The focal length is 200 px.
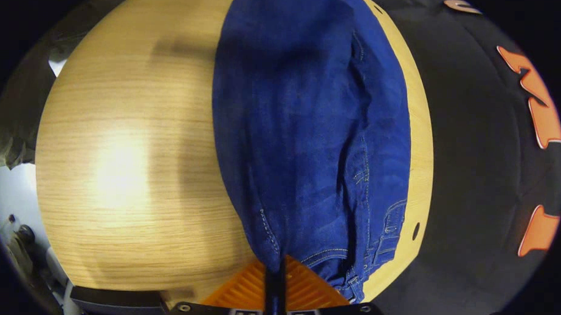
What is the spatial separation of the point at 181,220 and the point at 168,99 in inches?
3.16

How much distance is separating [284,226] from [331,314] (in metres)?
0.077

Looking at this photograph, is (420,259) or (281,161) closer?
(281,161)

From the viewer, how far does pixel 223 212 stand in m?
0.111

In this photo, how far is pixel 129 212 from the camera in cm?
7.8

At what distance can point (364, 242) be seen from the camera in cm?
16.4

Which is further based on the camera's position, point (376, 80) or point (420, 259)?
point (420, 259)

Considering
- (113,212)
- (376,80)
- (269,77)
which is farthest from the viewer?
(376,80)

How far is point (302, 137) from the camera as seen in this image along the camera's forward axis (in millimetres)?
137

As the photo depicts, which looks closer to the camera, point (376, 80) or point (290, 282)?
point (290, 282)

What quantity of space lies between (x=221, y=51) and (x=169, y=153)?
0.082 meters

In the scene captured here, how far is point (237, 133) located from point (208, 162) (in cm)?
2.6

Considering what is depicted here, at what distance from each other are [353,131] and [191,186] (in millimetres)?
145

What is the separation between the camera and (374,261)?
204 millimetres

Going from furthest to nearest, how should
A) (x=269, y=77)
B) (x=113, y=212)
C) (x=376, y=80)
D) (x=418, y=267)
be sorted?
(x=418, y=267) → (x=376, y=80) → (x=269, y=77) → (x=113, y=212)

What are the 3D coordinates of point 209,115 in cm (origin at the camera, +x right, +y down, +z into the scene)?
(-4.2, -2.9, 10.8)

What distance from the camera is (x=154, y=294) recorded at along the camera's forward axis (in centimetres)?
7.2

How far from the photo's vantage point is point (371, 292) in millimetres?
245

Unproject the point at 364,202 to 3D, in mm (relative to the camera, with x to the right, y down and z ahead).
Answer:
(84, 48, 174)

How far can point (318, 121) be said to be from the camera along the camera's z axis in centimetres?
14.5

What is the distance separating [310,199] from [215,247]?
0.251ft

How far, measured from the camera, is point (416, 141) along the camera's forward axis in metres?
0.323

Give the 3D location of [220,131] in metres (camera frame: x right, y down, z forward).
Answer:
(-0.035, -0.018, 0.110)
